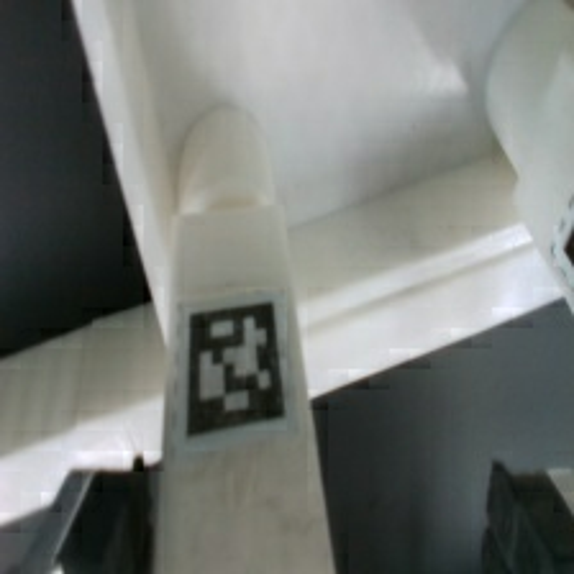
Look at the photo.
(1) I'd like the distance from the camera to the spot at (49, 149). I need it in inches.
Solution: 5.3
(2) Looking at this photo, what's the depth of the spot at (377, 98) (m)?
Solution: 0.145
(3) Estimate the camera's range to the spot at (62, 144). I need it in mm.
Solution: 134
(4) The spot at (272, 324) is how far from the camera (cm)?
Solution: 9.6
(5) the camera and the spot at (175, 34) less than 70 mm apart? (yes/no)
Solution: no
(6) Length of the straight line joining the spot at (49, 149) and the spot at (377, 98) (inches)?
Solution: 4.4
